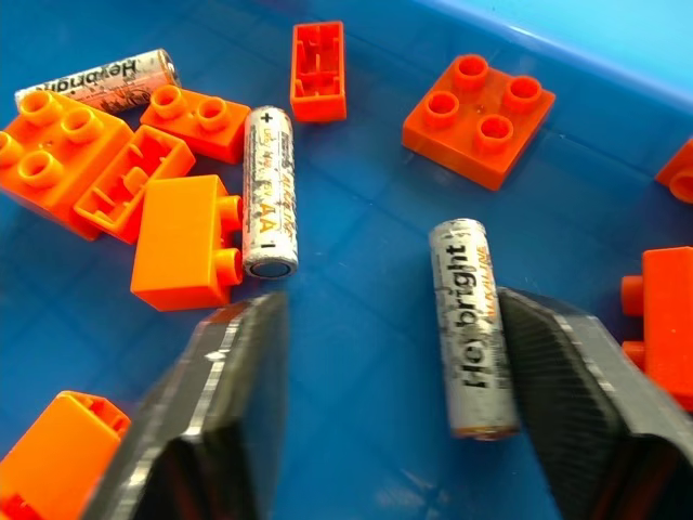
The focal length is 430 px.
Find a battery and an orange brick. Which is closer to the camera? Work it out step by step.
Battery: pixel (482, 412), depth ≈ 8.3 cm
Orange brick: pixel (480, 116), depth ≈ 11.5 cm
Compare the depths: 8.3 < 11.5
Closer to the camera: battery
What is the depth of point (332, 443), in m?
0.093
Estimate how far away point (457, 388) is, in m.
0.088
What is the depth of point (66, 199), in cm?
10.9
